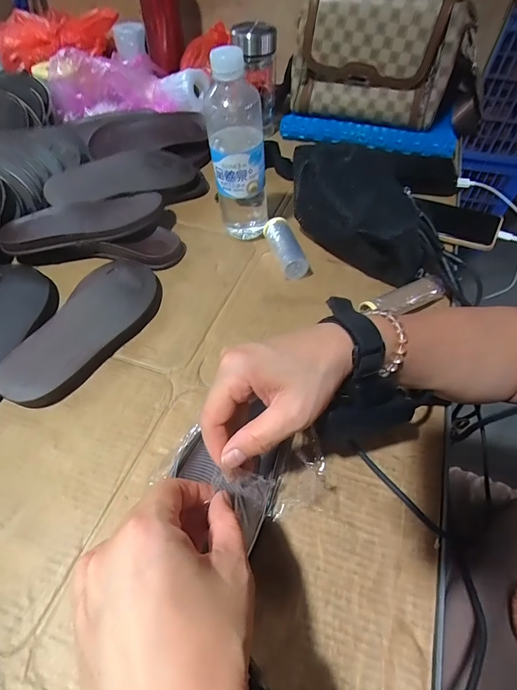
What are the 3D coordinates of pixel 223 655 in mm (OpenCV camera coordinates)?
(-14, 125, 148)

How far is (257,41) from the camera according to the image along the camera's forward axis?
58.9 cm

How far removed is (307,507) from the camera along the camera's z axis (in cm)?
30.2

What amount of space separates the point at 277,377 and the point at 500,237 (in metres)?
0.445

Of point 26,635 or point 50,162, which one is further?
point 50,162

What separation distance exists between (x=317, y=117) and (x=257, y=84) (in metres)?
0.122

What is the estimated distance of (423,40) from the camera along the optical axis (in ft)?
1.857

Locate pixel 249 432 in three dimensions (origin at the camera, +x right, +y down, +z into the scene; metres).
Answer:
(-0.006, 0.056, 0.237)

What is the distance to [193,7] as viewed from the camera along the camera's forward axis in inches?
29.36

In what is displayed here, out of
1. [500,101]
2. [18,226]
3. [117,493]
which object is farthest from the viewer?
[500,101]

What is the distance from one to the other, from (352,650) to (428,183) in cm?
58.2

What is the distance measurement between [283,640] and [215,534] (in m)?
0.118

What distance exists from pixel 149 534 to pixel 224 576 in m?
0.043

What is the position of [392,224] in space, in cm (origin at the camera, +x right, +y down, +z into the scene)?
(15.2, -13.7, 41.5)

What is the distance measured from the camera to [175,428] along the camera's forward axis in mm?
343

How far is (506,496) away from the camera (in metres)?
0.459

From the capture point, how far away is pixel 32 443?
1.097ft

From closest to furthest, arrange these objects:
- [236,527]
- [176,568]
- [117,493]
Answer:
[176,568], [236,527], [117,493]

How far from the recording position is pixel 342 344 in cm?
25.5

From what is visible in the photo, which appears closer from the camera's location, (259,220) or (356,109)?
(259,220)

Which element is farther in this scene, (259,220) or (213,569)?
(259,220)

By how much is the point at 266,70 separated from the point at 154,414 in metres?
0.617

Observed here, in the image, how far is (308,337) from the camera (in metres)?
0.259
